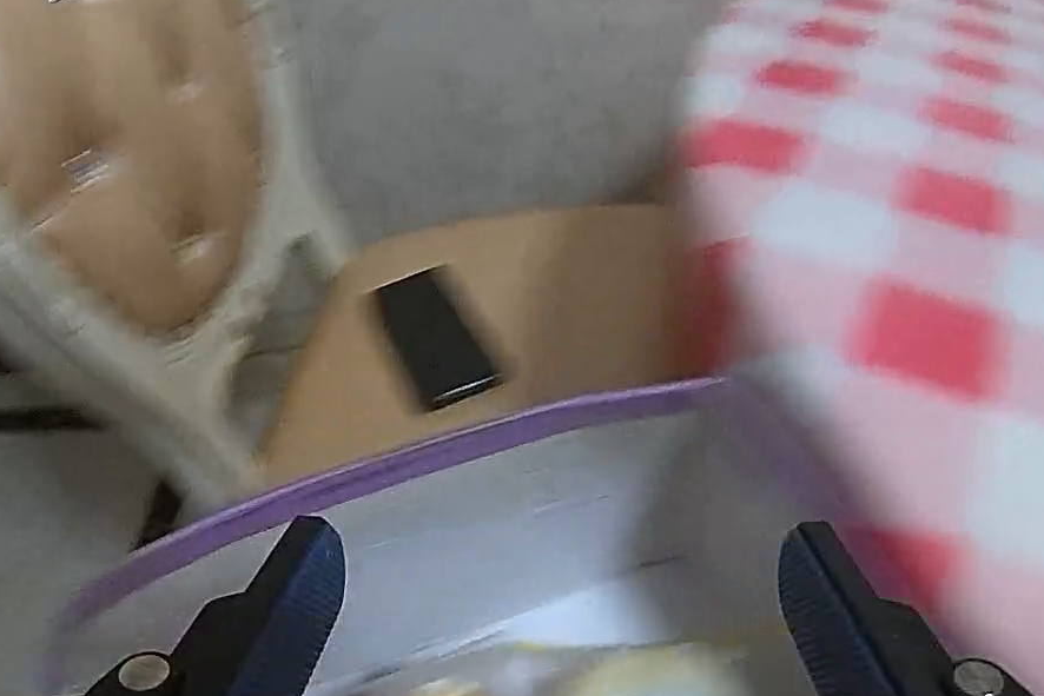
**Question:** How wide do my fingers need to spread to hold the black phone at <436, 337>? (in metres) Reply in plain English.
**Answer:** Somewhere near 0.069m.

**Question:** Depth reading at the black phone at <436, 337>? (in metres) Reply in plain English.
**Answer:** Around 0.605m.

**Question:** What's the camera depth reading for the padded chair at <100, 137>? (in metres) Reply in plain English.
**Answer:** Roughly 0.397m from the viewpoint.

